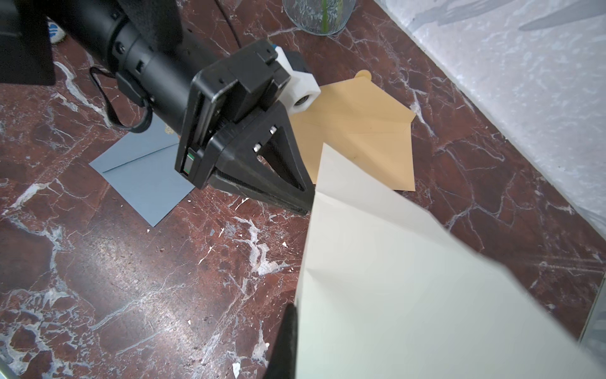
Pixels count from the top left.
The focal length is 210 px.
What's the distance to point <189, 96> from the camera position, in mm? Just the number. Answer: 110
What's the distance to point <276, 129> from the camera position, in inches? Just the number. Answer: 6.3
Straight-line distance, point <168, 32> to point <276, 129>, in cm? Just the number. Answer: 8.3
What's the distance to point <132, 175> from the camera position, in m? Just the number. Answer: 0.279
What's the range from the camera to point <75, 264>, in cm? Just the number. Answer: 25.3
